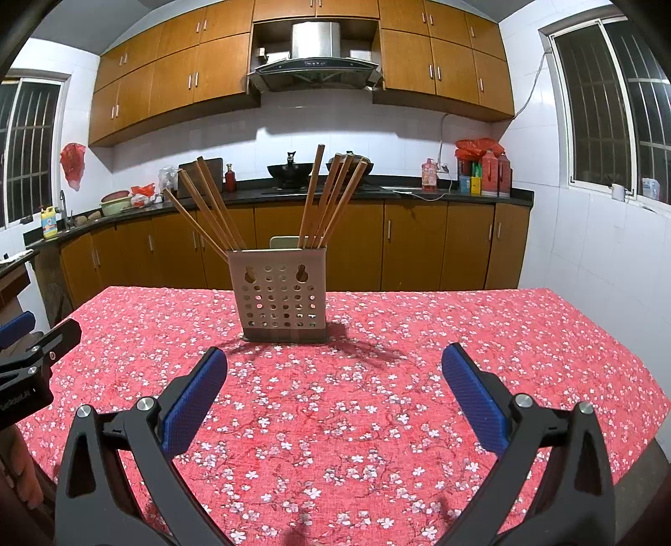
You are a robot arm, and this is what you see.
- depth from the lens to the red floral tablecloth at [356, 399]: 265 millimeters
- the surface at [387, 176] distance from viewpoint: 1913 millimeters
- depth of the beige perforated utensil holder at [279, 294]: 341 millimeters
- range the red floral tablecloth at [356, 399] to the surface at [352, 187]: 234 millimeters
